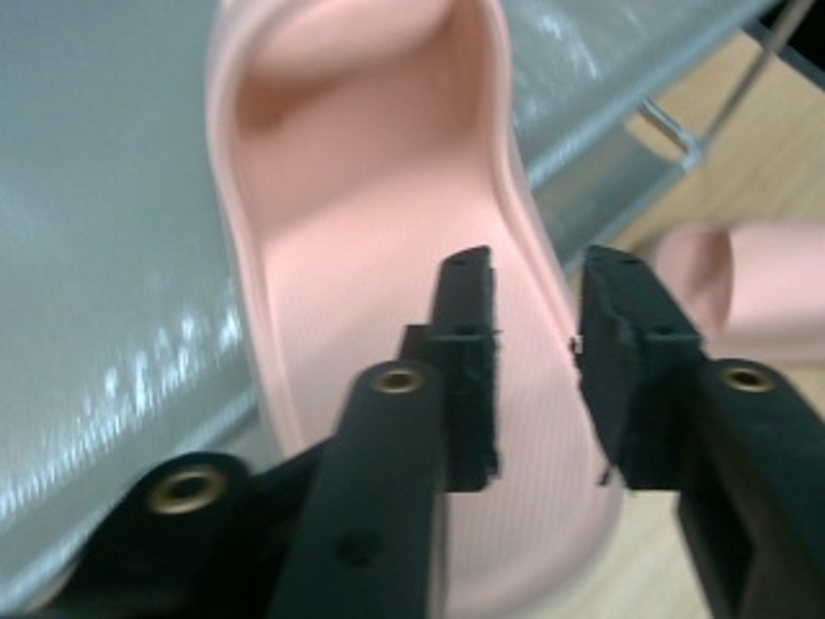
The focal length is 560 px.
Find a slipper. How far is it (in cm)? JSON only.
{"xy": [795, 295], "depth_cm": 35.5}
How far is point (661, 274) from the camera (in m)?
0.39
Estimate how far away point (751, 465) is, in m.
0.06
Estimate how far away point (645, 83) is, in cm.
23.9
